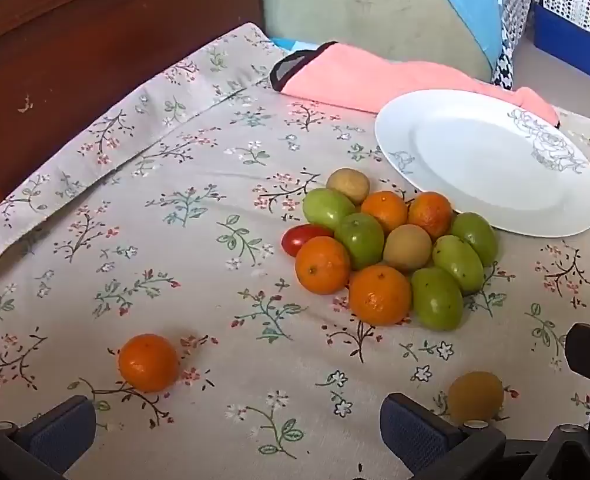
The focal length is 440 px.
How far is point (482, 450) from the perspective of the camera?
0.262 ft

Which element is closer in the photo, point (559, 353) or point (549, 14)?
point (559, 353)

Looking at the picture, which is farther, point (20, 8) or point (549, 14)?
point (549, 14)

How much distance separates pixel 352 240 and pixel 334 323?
47mm

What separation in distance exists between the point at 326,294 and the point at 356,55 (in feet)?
0.98

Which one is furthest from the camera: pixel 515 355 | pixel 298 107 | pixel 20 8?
pixel 298 107

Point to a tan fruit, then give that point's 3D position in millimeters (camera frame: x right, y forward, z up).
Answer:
[475, 397], at (87, 184, -70)

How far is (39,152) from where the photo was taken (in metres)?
0.32

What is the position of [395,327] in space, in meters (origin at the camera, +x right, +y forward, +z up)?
(0.056, 0.234, -0.047)

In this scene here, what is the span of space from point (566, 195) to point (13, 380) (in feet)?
1.37

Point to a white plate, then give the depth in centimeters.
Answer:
[489,163], 34.0 centimeters

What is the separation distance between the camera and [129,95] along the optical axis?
376 mm

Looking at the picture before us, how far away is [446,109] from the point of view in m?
0.39

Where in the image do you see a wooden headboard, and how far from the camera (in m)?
(51,40), 0.291 m

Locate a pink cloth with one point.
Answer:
(386, 78)

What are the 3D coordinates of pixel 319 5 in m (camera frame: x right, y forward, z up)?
(0.042, 0.534, 0.318)

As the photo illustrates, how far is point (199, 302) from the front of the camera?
24.8cm

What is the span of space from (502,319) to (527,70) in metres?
1.53

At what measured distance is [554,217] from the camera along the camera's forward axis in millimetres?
285

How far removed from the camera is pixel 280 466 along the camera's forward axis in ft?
0.59

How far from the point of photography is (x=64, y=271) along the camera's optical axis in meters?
0.27
